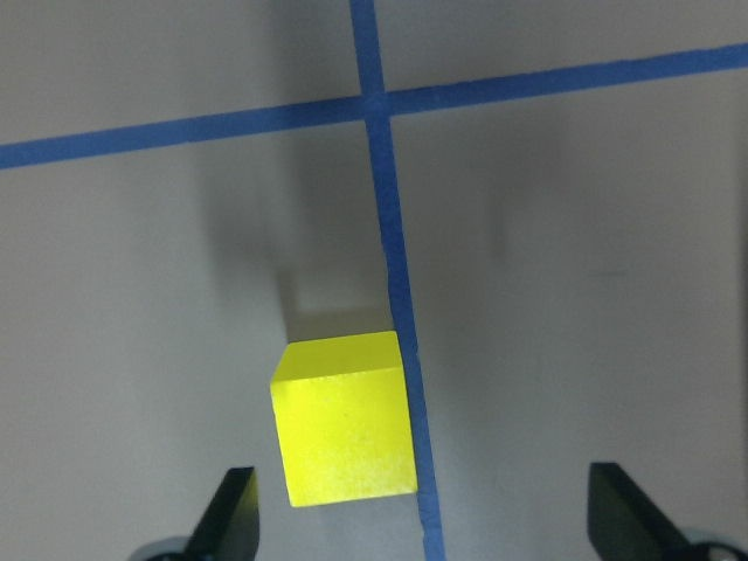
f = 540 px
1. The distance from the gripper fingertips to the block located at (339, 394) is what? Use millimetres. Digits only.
49
